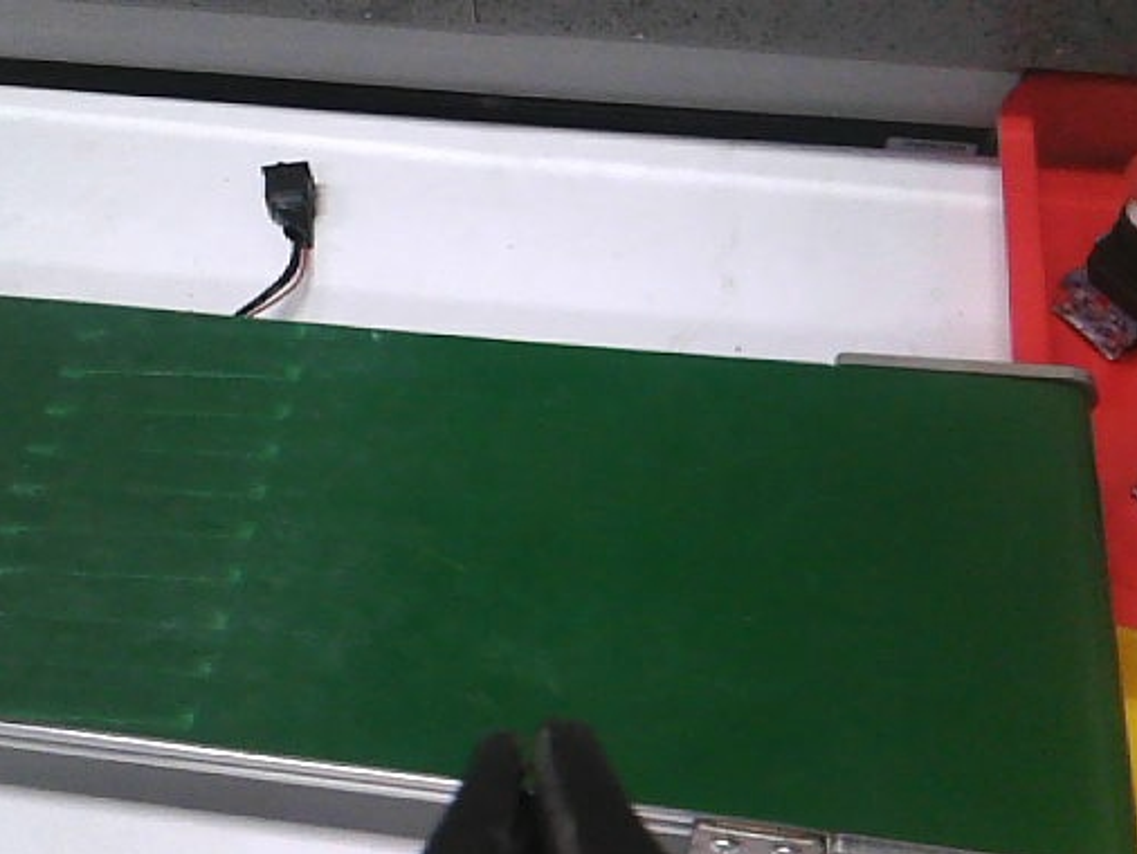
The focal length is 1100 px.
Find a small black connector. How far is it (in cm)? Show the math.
Position in the image: (288, 180)
Opposite edges: (289, 162), (289, 237)
Size in pixels = 237 - 162 = 75 px
Actual size: about 3.4 cm
Distance = focal length * actual size / size in pixels = 1100 * 3.4 / 75 = 49.9 cm
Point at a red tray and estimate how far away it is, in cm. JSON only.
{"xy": [1070, 129], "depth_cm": 45.6}
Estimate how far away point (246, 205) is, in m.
0.50
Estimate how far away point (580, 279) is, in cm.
46.5
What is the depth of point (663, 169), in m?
0.49
